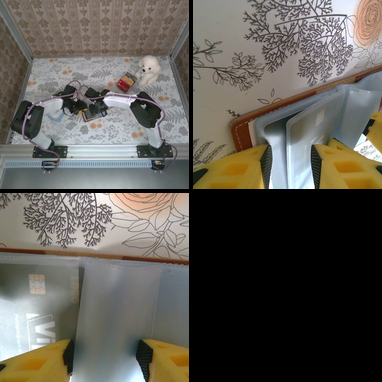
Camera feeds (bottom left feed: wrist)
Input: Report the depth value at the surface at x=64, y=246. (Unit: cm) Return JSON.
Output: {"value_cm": 8.8}
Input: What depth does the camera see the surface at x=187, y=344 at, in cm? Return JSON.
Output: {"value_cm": 8.0}
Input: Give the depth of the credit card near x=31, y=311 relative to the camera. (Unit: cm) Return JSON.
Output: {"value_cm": 8.9}
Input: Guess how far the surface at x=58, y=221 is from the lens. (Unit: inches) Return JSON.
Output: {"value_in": 3.4}
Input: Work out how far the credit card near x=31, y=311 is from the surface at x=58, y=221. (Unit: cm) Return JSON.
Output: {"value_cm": 5.2}
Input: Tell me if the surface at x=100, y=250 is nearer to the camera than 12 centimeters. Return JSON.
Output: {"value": true}
